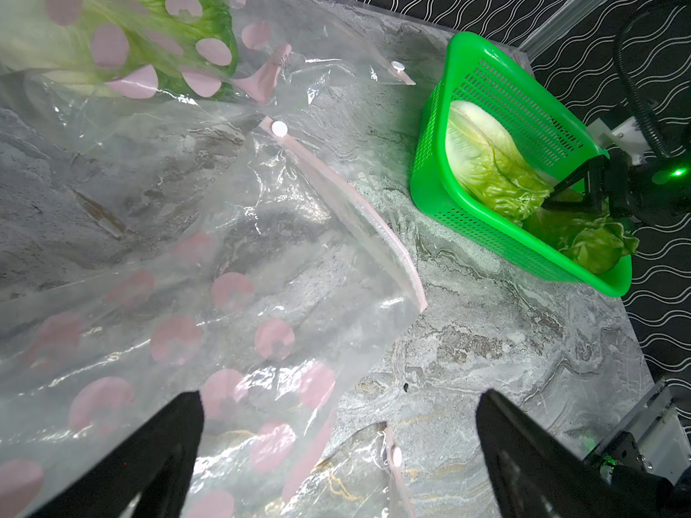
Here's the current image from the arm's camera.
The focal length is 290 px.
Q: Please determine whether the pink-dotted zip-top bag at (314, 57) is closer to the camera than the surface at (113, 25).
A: nope
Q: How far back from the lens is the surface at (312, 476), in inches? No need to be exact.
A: ~11 inches
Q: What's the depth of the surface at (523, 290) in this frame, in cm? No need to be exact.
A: ~47 centimeters
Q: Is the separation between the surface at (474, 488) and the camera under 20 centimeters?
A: nope
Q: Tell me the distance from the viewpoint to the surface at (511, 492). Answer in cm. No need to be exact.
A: ~8 centimeters
